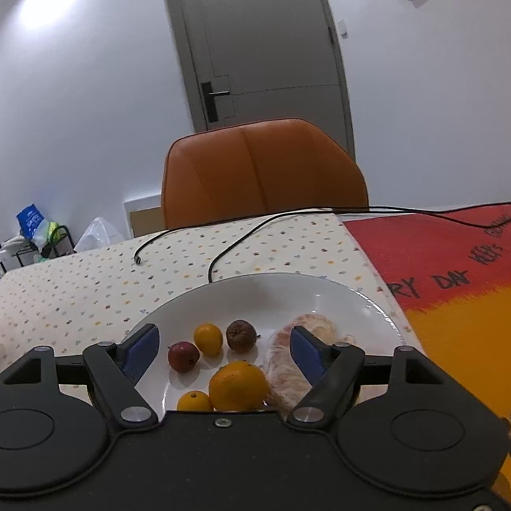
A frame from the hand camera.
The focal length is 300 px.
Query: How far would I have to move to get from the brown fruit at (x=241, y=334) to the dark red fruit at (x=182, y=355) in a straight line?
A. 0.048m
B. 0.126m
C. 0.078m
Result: A
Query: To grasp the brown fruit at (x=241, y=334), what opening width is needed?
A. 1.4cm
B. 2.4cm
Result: B
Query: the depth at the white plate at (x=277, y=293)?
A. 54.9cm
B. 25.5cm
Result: B
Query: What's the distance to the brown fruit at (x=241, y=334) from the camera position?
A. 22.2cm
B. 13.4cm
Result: A
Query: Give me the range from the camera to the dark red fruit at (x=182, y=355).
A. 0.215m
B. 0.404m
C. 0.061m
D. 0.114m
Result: A
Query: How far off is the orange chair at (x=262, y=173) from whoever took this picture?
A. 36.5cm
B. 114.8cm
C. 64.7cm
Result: C
